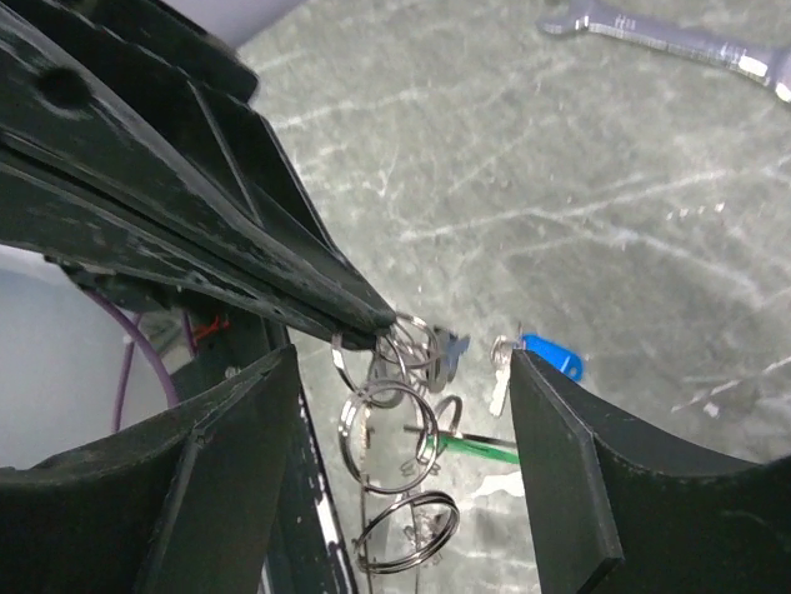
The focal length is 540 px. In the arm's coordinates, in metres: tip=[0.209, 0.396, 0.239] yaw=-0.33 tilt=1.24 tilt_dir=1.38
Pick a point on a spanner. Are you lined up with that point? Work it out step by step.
Spanner: at (775, 65)
Going straight down, the gripper lands at: (405, 359)
Offset right in the image ≈ 0.164 m
Offset up in the image ≈ 0.224 m
Image right, in the arm's axes = (cos(yaw), sin(yaw)) = (cos(-0.33), sin(-0.33)) = (0.946, -0.324)
Image up, in the arm's axes = (-sin(yaw), cos(yaw)) = (0.324, 0.946)
Move = offset right × image right + offset up × image up = 0.164 × (0.946, -0.324) + 0.224 × (0.324, 0.946) = (0.228, 0.159) m
Goal = tip + move = (0.209, 0.396) + (0.228, 0.159) = (0.437, 0.555) m
Length of the move = √(0.228² + 0.159²) = 0.278 m
Lined up (within 0.02 m)? 0.278 ≥ 0.02, so no
